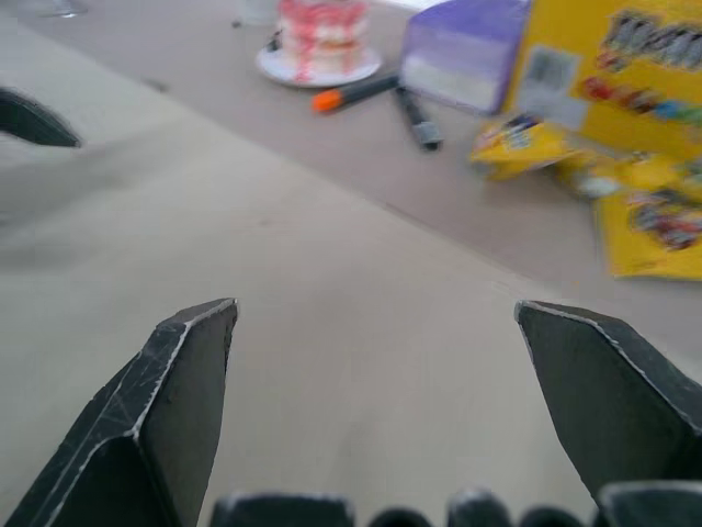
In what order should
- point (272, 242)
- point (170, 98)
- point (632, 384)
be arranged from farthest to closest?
1. point (170, 98)
2. point (272, 242)
3. point (632, 384)

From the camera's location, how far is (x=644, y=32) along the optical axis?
29.3cm

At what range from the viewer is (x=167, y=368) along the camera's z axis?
0.066 meters

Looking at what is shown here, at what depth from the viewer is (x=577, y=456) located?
0.260 ft

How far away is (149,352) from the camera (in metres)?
0.070

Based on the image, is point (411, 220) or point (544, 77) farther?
point (544, 77)

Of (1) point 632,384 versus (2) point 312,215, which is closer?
(1) point 632,384

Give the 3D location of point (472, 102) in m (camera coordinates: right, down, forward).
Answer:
(0.109, -0.143, 0.390)

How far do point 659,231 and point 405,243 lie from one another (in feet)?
0.505

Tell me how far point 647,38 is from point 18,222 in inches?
16.71

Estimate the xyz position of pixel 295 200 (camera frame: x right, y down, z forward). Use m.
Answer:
(-0.037, -0.040, 0.286)

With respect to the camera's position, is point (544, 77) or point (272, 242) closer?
point (272, 242)

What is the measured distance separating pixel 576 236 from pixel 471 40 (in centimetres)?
20.1

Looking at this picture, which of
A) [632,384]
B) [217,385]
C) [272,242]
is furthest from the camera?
[272,242]

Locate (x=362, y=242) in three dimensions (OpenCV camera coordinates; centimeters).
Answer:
(0.6, -1.1, 26.0)

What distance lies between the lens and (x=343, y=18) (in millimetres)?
382

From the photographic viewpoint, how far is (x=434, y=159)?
334 millimetres

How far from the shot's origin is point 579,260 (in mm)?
258

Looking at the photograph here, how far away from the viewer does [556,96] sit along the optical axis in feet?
1.143

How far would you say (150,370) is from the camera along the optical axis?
0.217ft

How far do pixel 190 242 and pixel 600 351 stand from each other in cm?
22.5

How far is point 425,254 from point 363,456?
12.5cm

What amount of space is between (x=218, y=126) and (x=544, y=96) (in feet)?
0.884
